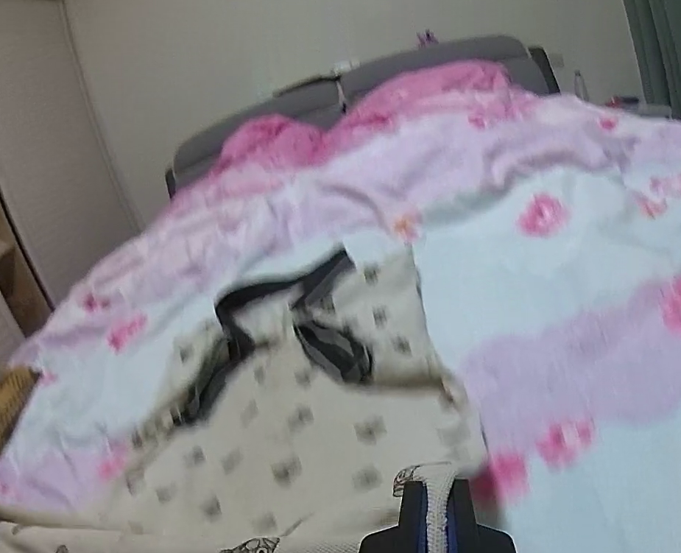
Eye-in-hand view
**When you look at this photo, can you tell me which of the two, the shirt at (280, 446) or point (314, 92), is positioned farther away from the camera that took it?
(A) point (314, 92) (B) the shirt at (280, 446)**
A

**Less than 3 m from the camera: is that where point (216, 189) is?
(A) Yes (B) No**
A

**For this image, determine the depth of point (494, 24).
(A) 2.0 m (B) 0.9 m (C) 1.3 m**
A

